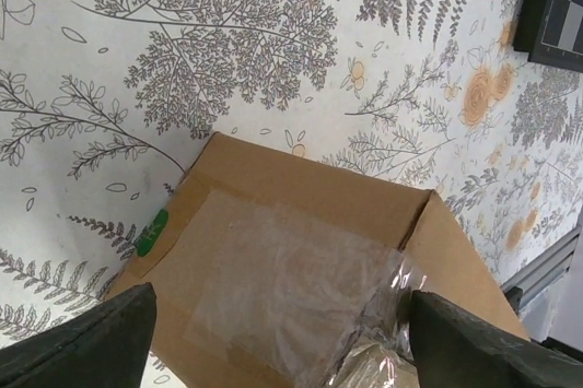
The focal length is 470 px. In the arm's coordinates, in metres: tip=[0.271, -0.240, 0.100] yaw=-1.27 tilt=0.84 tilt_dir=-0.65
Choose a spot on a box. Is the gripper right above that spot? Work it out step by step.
Box: at (280, 233)
Spot straight below the gripper: (280, 302)
Offset right in the image ≈ 0.018 m
Offset up in the image ≈ 0.013 m
Image right, in the arm's axes = (cos(yaw), sin(yaw)) = (cos(-1.27), sin(-1.27)) = (0.296, -0.955)
Image up, in the arm's axes = (-sin(yaw), cos(yaw)) = (0.955, 0.296)
Move = offset right × image right + offset up × image up = 0.018 × (0.296, -0.955) + 0.013 × (0.955, 0.296) = (0.018, -0.013) m
Goal = tip + move = (0.271, -0.240) + (0.018, -0.013) = (0.289, -0.253) m
Distance to move = √(0.018² + (-0.013)²) = 0.022 m
Lined up (within 0.02 m)? 0.022 ≥ 0.02, so no
